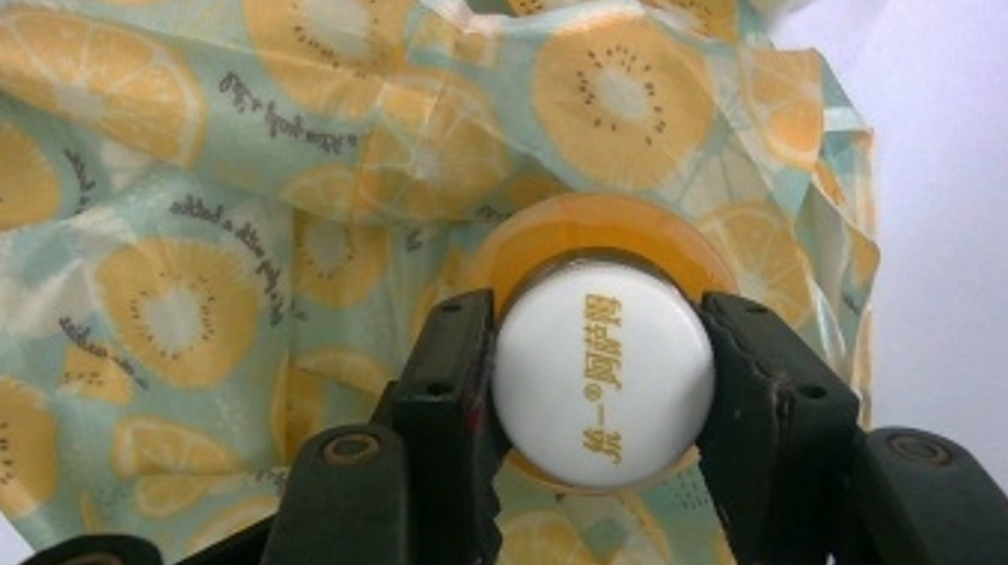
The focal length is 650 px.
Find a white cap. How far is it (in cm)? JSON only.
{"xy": [605, 355], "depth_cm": 9.1}
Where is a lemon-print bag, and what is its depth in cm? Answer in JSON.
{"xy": [233, 150], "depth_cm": 17.0}
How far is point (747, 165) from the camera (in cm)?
17.3
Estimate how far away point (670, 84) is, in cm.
17.2
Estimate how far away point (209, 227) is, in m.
0.19
